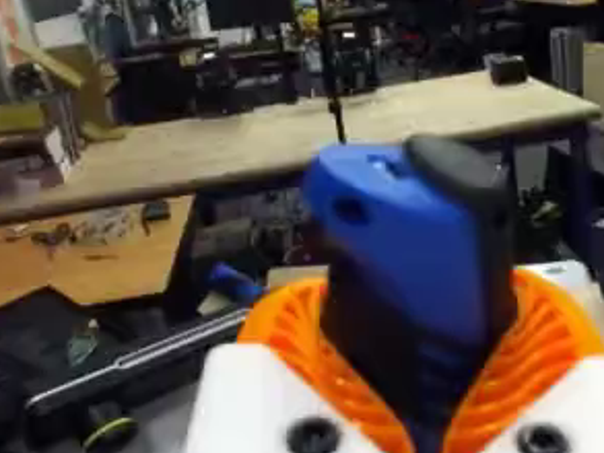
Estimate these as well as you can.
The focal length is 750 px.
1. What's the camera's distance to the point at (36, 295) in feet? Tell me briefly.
That's 3.9 ft.
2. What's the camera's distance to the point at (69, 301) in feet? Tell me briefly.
That's 3.8 ft.
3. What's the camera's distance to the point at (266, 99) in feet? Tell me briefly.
That's 10.0 ft.
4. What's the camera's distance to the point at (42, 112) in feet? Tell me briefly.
That's 7.9 ft.
